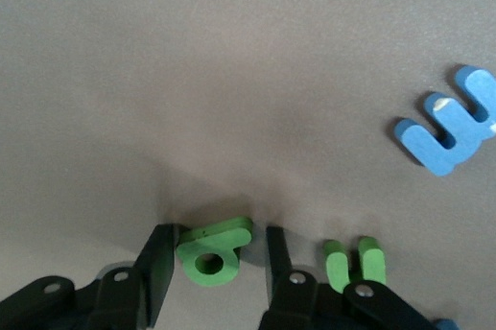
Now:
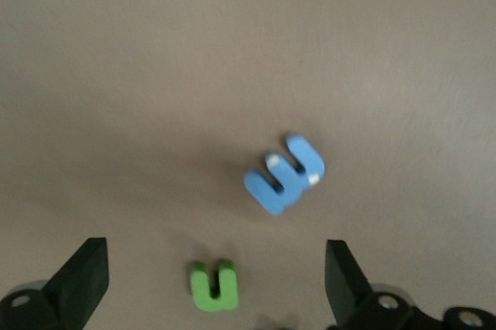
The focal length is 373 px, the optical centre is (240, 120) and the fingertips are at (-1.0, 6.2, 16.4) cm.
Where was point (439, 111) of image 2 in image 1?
out of view
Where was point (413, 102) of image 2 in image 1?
out of view
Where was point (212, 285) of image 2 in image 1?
[350, 268]
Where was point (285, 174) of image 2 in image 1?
[457, 121]
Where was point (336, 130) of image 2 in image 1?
out of view
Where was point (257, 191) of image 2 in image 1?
[416, 145]
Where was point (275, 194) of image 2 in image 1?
[443, 148]
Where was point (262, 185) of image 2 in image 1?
[423, 137]
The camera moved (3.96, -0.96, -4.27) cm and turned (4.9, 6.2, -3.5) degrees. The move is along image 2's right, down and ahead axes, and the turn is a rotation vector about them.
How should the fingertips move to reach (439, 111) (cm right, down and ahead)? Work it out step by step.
Same point in image 1: out of view, so can't triangulate
Estimated depth ≈ 18.2 cm
Right of the camera = (x − centre x) × depth / focal length = (439 − 240) × 18.2 / 373 = 9.7 cm
Down from the camera = (y − centre y) × depth / focal length = (111 − 120) × 18.2 / 373 = -0.4 cm
From the fingertips = (right, down, depth) − fingertips = (9.7, -0.4, 18.2) − (-1.0, 6.2, 16.4) = (10.7, -6.6, 1.8) cm
Between the fingers? no
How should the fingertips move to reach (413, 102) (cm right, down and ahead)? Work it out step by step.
Same point in image 1: out of view, so can't triangulate
Estimated depth ≈ 18.0 cm
Right of the camera = (x − centre x) × depth / focal length = (413 − 240) × 18.0 / 373 = 8.3 cm
Down from the camera = (y − centre y) × depth / focal length = (102 − 120) × 18.0 / 373 = -0.9 cm
From the fingertips = (right, down, depth) − fingertips = (8.3, -0.9, 18.0) − (-1.0, 6.2, 16.4) = (9.3, -7.1, 1.6) cm
Between the fingers? no
